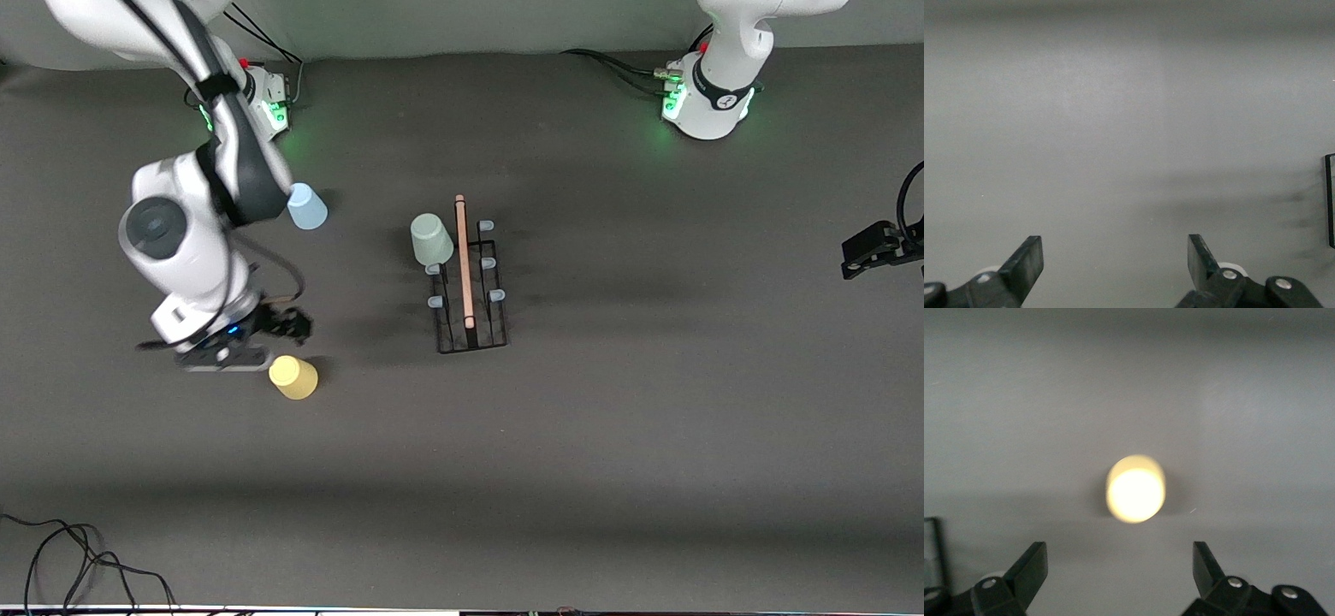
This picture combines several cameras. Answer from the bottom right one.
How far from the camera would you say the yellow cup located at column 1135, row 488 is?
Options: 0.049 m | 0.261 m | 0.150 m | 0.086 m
0.261 m

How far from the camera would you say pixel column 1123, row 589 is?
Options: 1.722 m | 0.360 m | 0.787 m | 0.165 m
0.360 m

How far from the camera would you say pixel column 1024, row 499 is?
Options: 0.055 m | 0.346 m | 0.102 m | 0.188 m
0.346 m

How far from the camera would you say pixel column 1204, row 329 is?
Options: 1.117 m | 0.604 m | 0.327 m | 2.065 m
0.327 m

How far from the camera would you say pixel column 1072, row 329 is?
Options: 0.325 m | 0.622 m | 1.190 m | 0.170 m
0.325 m

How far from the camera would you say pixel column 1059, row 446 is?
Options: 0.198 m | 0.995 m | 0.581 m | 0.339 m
0.339 m

